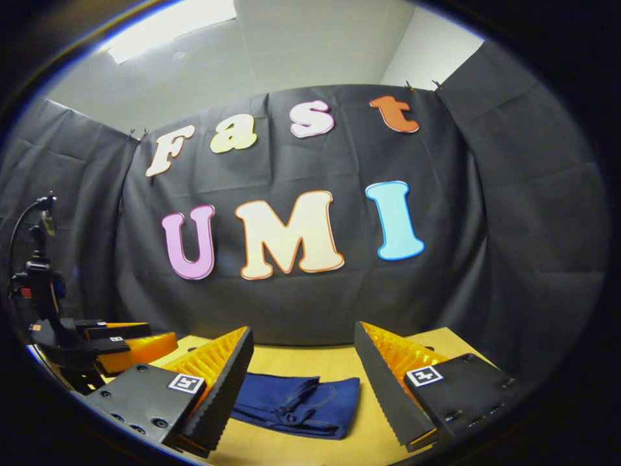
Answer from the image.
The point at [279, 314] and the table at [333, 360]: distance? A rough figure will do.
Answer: About 275mm
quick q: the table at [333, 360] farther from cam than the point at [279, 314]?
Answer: No
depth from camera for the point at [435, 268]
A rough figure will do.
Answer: About 634mm
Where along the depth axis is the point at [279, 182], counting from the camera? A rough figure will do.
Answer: About 772mm
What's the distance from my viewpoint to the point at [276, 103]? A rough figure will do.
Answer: About 861mm
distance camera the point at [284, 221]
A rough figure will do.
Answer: About 737mm
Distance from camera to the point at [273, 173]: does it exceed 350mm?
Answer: Yes
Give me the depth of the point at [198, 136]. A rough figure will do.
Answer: About 845mm
